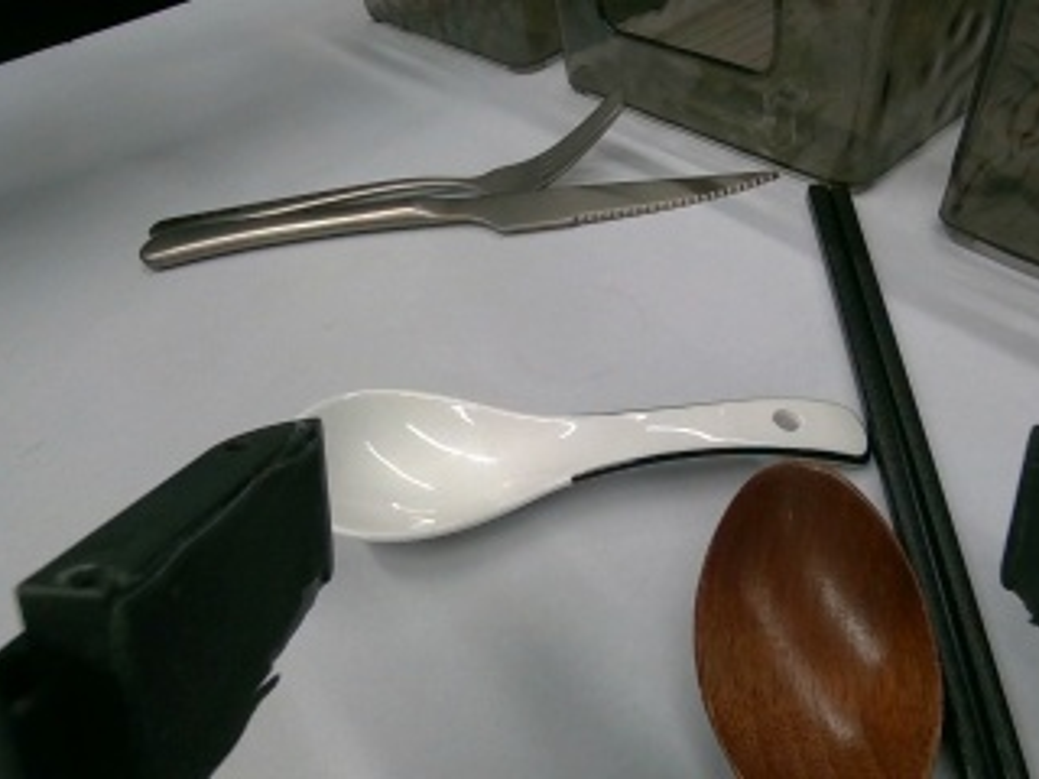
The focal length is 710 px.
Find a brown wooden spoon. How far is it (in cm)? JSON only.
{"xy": [816, 654], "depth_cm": 12.7}
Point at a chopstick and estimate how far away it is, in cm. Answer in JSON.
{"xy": [965, 660], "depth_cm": 12.8}
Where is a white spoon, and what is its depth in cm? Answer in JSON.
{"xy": [439, 462], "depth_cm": 16.3}
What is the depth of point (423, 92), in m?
0.33
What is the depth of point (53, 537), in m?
0.18
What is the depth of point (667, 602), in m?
0.14
